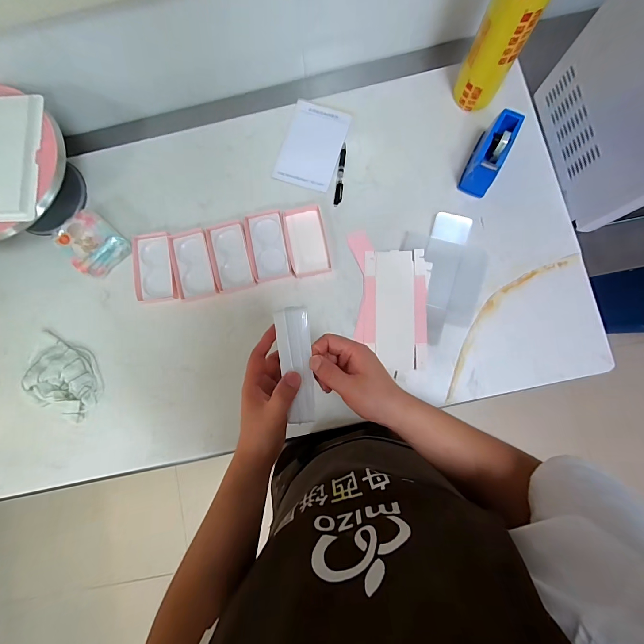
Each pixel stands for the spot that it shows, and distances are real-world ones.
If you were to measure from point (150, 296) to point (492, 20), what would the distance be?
0.807 m

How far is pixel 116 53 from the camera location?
0.648 metres

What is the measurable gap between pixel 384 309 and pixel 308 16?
0.642 m

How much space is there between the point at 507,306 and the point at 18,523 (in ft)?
7.444

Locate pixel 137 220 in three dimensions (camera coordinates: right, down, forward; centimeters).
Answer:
(-42.5, -23.3, 73.9)

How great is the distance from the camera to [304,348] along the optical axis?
1.207 ft

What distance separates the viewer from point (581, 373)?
62.2cm

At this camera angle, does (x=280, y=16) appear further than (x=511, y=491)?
Yes

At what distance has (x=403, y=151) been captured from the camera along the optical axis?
0.717 m

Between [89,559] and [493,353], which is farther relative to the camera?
[89,559]

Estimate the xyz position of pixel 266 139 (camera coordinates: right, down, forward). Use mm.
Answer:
(-122, -400, 704)

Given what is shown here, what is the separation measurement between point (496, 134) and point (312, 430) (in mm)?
678

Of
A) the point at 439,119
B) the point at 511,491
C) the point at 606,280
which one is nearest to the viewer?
the point at 511,491

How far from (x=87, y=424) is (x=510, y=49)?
108.5cm

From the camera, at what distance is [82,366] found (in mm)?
671

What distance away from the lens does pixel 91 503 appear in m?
1.619

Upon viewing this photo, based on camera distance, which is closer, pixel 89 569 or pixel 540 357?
pixel 540 357

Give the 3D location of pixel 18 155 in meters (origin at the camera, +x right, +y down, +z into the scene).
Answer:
(-0.533, -0.292, 0.562)

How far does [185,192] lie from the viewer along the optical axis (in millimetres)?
732

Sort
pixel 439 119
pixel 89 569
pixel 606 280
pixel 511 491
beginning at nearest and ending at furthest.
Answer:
1. pixel 511 491
2. pixel 439 119
3. pixel 606 280
4. pixel 89 569

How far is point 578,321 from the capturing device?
639 millimetres

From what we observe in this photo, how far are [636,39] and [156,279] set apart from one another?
913 mm

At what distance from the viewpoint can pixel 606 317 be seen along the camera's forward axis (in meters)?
1.319
